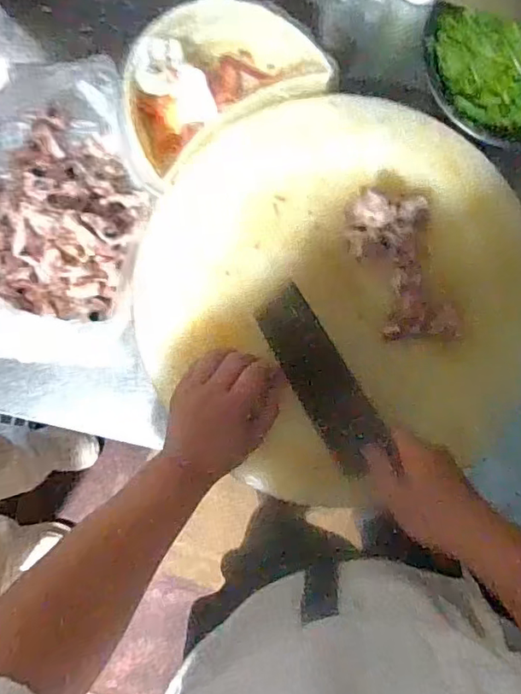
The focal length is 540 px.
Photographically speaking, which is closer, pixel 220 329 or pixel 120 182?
pixel 220 329

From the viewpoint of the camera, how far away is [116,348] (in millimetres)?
676

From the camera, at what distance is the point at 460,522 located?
19.29 inches

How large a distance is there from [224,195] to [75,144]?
195mm

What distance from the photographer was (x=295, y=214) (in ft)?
2.003

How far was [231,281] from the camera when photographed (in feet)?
1.996

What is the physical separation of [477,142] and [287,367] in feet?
1.130

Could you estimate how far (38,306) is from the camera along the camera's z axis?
659 mm

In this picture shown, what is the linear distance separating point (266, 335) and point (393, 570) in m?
0.277

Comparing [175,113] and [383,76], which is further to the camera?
[383,76]

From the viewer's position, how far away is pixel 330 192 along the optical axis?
60.6 centimetres

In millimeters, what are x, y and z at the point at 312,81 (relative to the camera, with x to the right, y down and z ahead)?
(63, -305, 602)

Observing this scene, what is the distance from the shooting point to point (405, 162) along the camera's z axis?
23.76 inches

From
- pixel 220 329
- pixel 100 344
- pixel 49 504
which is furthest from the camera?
pixel 49 504

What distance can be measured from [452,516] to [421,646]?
0.143 m

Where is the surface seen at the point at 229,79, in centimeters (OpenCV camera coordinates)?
(-3.3, -33.2, 66.4)

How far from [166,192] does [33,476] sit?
915mm

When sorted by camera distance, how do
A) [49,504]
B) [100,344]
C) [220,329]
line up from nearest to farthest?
[220,329]
[100,344]
[49,504]

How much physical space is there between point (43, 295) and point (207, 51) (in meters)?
0.358

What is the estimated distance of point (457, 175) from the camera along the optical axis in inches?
23.99

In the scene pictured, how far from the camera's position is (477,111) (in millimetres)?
611

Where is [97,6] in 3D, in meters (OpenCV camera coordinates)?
(-0.196, -0.426, 0.686)

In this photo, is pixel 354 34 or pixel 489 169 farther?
pixel 354 34
